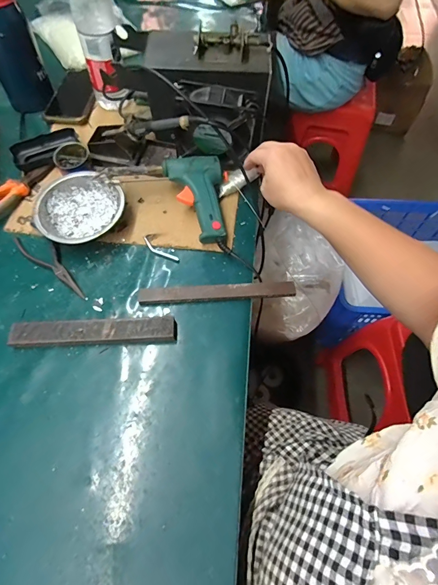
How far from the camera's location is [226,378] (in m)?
0.41

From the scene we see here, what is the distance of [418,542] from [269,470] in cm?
26.1

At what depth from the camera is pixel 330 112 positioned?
1087 mm

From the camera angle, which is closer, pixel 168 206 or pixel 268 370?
pixel 168 206

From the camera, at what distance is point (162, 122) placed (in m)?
0.48

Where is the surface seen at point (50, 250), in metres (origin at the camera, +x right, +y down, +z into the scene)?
(-0.252, -0.063, 0.491)

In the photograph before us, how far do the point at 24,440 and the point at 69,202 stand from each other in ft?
1.11

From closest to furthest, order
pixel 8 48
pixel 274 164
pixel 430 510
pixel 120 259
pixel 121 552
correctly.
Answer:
pixel 430 510
pixel 121 552
pixel 274 164
pixel 120 259
pixel 8 48

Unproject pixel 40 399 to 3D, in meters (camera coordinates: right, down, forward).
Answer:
(-0.215, 0.129, 0.397)

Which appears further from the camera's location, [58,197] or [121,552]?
[58,197]

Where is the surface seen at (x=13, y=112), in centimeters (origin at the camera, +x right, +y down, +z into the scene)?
(-38.9, -34.2, 62.4)

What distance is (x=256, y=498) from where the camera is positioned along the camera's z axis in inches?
15.63

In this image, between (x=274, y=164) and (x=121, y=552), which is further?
(x=274, y=164)

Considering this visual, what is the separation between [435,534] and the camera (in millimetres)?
170

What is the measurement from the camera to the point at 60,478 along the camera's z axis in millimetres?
362

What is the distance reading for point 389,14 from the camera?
769mm

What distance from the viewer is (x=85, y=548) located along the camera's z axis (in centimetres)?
33.2

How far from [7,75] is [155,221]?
37.9 cm

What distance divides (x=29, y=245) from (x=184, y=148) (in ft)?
0.93

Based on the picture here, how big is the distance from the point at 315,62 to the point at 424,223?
640 mm

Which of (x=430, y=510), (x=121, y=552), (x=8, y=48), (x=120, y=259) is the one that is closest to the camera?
(x=430, y=510)

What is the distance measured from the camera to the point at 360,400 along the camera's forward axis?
109.8 centimetres

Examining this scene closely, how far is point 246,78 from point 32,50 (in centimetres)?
38.4
